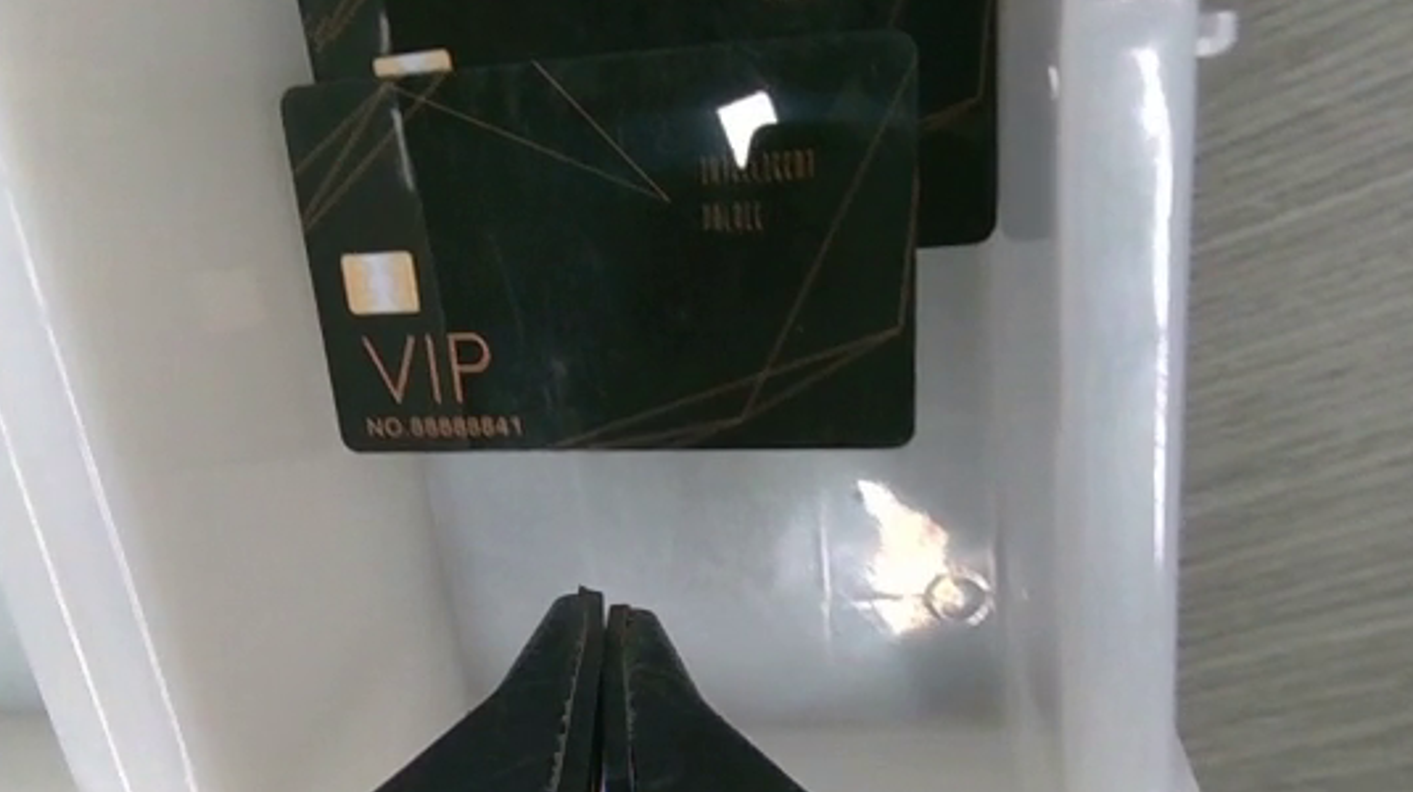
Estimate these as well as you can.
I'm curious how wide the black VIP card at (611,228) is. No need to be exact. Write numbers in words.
Forty-nine millimetres
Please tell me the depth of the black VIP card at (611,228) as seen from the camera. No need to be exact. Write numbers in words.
One hundred forty-five millimetres
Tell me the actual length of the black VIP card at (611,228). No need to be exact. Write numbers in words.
Seventy-nine millimetres
